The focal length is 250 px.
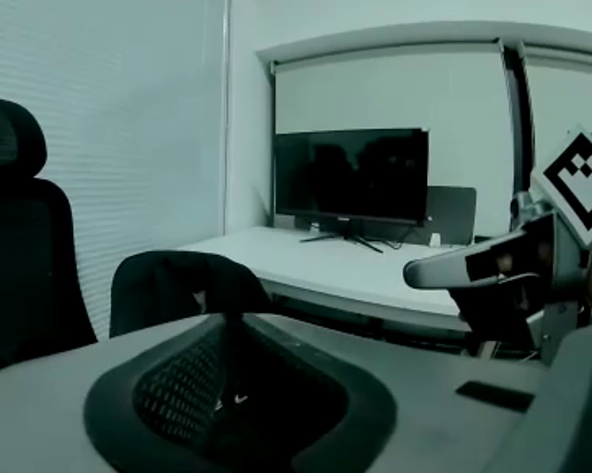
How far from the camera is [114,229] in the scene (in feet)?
2.03

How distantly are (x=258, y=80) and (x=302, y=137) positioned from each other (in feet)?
2.00

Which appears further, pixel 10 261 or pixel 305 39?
pixel 305 39

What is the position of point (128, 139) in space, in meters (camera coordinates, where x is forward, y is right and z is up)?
(0.605, -0.513, 0.297)

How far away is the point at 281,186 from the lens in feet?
3.75

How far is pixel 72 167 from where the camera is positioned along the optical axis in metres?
0.46

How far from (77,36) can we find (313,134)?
3.115 feet

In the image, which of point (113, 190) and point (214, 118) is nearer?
point (113, 190)

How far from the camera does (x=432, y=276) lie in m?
0.20

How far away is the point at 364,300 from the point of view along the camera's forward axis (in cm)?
64.7

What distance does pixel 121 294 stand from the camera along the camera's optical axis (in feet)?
1.04

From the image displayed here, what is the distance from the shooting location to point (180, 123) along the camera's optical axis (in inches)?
31.77

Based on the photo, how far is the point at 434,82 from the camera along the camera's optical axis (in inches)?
46.11

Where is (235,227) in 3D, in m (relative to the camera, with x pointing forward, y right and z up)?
(1.268, -0.313, 0.044)

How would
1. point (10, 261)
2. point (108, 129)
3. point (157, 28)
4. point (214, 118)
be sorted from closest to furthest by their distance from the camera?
1. point (10, 261)
2. point (108, 129)
3. point (157, 28)
4. point (214, 118)

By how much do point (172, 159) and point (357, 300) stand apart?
2.544 feet

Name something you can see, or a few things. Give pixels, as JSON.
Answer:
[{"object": "bag", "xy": [263, 410]}]

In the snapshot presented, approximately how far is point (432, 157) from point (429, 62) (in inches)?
20.99
